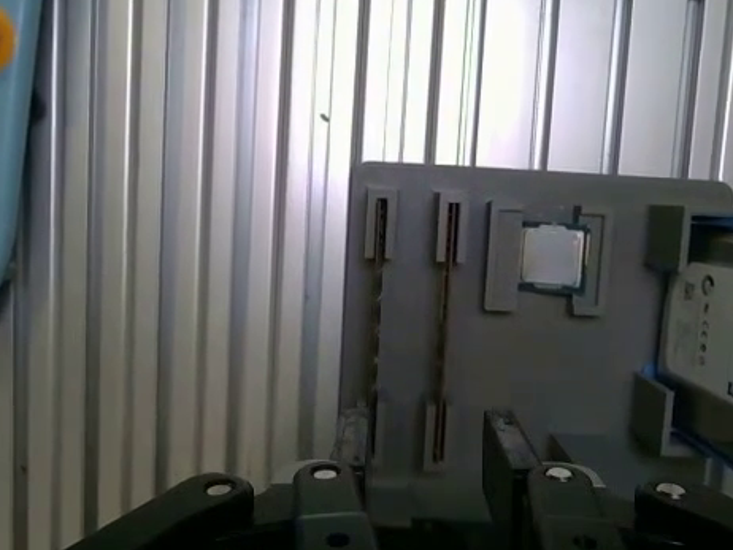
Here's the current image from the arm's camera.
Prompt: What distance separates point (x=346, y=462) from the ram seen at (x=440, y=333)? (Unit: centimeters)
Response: 21.2 cm

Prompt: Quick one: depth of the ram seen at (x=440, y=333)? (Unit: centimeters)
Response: Maybe 33.8 cm.

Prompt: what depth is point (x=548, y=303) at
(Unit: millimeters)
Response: Approximately 337 mm.

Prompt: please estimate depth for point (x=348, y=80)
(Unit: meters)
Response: 0.333 m.

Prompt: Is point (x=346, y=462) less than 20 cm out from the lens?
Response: yes

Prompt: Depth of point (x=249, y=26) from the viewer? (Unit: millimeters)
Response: I'd estimate 331 mm.

